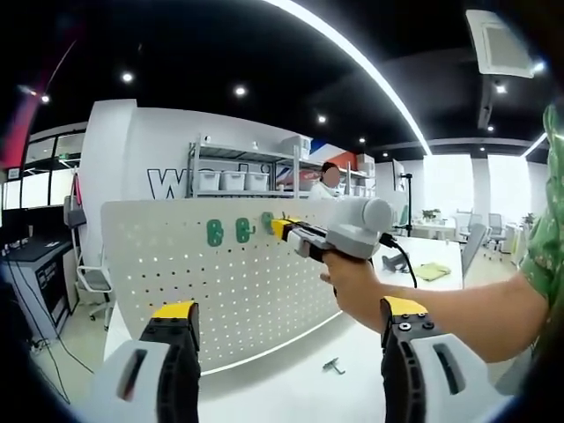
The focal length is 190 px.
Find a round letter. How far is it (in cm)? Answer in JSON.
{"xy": [214, 233], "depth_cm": 28.9}
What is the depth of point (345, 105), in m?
2.866
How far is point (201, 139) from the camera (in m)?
1.854
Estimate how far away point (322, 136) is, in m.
4.032
